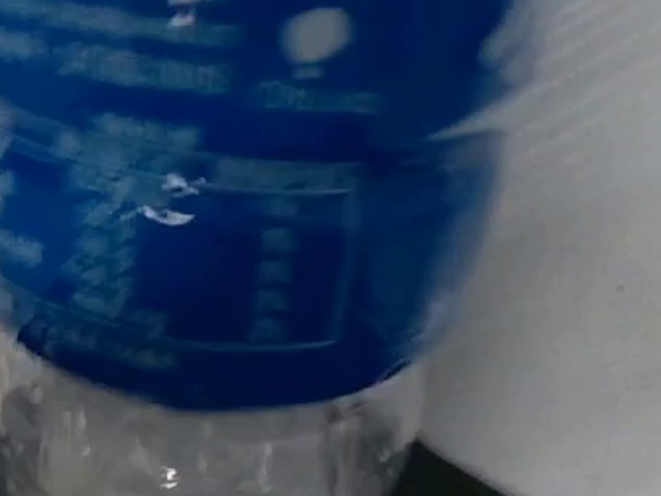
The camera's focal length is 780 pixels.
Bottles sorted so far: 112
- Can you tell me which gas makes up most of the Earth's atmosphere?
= Nitrogen makes up most of the Earth's atmosphere.
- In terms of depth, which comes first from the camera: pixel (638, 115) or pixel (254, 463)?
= pixel (254, 463)
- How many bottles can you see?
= Just one
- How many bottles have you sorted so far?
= I have sorted 112 bottles so far.
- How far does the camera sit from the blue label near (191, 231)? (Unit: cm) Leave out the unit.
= 9.2
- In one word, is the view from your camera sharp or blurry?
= Blurry
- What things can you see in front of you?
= I can see a clear bottle with a blue label, a pale surface beside it and a dark patch at the bottom.
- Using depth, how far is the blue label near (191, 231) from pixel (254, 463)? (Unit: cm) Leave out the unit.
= 3.8
